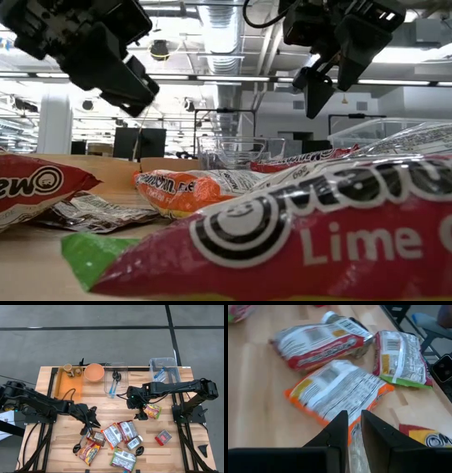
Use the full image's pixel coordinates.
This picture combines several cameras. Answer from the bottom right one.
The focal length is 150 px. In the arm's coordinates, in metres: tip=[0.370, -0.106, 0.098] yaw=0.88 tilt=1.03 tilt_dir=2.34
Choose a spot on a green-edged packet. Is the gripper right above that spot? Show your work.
Green-edged packet: pixel (400, 358)
Where the gripper would land: (336, 456)
Gap right in the image ≈ 0.108 m
Gap up in the image ≈ 0.164 m
Image right, in the arm's axes = (cos(yaw), sin(yaw)) = (cos(0.88), sin(0.88)) = (0.637, 0.771)
Image up, in the arm's axes = (-sin(yaw), cos(yaw)) = (-0.771, 0.637)
Move = gap right * image right + gap up * image up = 0.108 * (0.637, 0.771) + 0.164 * (-0.771, 0.637) = (-0.058, 0.188) m
New position = tip + move = (0.370, -0.106) + (-0.058, 0.188) = (0.312, 0.082) m
Length of the move = sqrt((-0.058)^2 + 0.188^2) = 0.197 m
Lined up (within 0.02 m)? 0.197 >= 0.02, so no
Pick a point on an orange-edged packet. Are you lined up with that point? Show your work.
Orange-edged packet: pixel (337, 391)
Where the gripper would land: (336, 456)
Gap right in the image ≈ -0.006 m
Gap up in the image ≈ 0.078 m
Image right, in the arm's axes = (cos(yaw), sin(yaw)) = (cos(0.88), sin(0.88)) = (0.637, 0.771)
Image up, in the arm's axes = (-sin(yaw), cos(yaw)) = (-0.771, 0.637)
Move = gap right * image right + gap up * image up = -0.006 * (0.637, 0.771) + 0.078 * (-0.771, 0.637) = (-0.064, 0.045) m
New position = tip + move = (0.370, -0.106) + (-0.064, 0.045) = (0.306, -0.061) m
Length of the move = sqrt((-0.064)^2 + 0.045^2) = 0.078 m
Lined up (within 0.02 m)? 0.078 >= 0.02, so no
